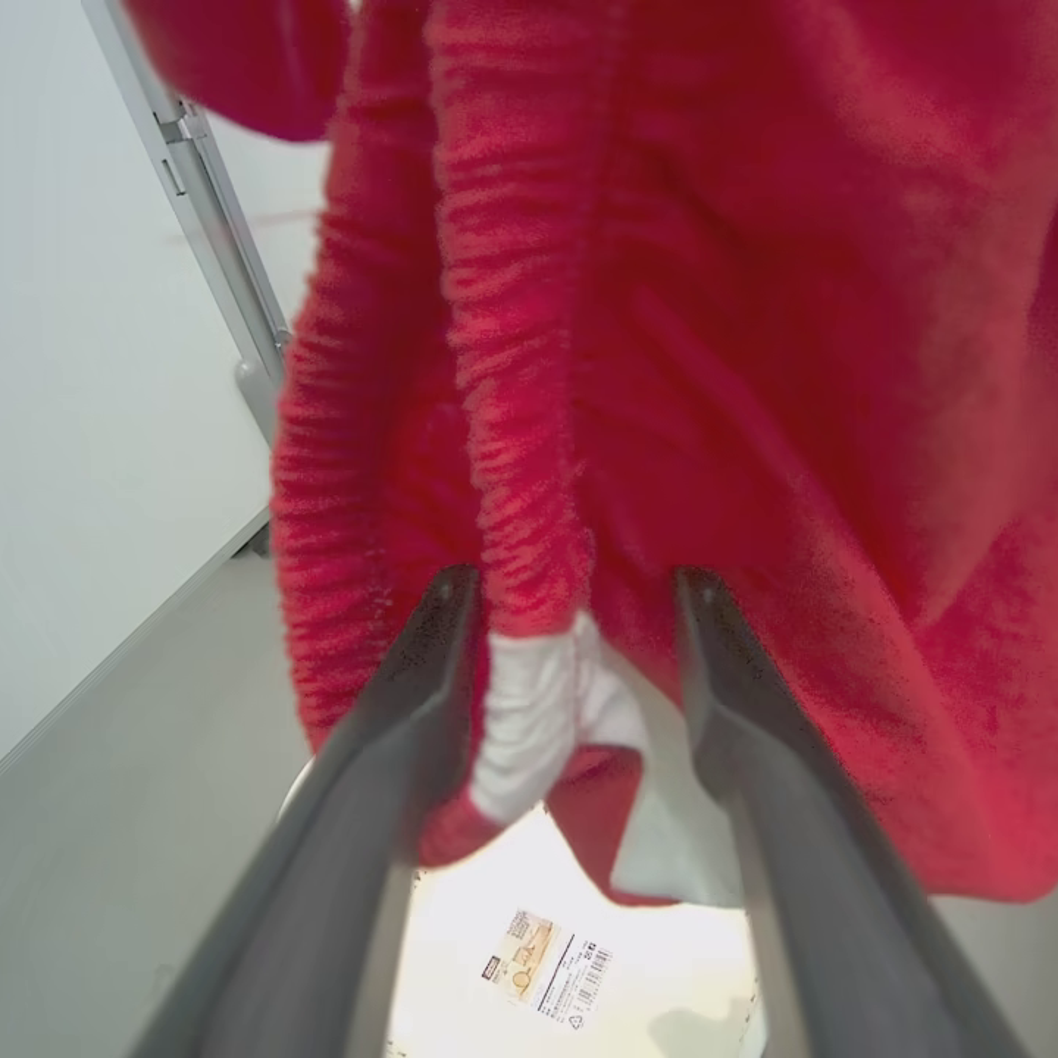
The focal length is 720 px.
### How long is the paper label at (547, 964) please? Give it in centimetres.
7.6 cm

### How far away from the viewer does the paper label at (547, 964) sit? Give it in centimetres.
49.2 cm

